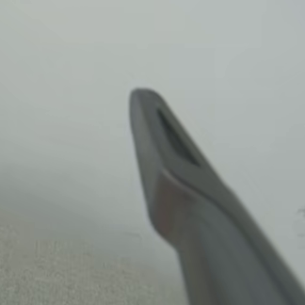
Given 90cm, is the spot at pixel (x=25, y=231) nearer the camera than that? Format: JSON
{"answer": true}

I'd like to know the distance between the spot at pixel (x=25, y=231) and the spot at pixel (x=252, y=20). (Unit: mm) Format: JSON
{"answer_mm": 296}

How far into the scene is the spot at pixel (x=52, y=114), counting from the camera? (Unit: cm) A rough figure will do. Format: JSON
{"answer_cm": 52}

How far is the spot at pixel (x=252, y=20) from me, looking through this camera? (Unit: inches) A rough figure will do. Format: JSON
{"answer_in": 19}

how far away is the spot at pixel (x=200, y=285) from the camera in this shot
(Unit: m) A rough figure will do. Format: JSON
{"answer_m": 0.08}

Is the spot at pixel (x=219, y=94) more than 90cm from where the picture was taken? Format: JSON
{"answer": false}

